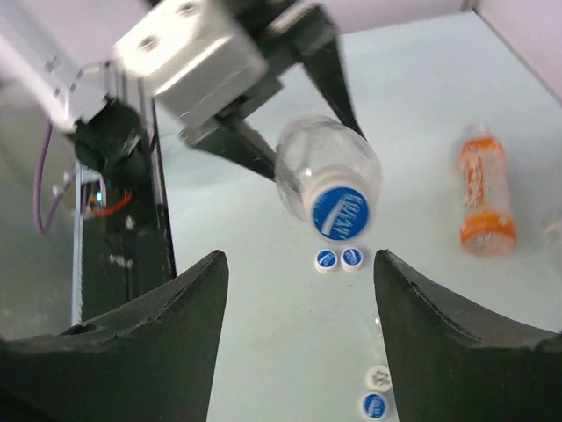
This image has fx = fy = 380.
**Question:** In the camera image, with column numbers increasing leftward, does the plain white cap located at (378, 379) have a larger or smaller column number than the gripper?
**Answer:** smaller

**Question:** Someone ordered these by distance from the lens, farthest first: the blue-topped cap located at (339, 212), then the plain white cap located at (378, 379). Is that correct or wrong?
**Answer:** wrong

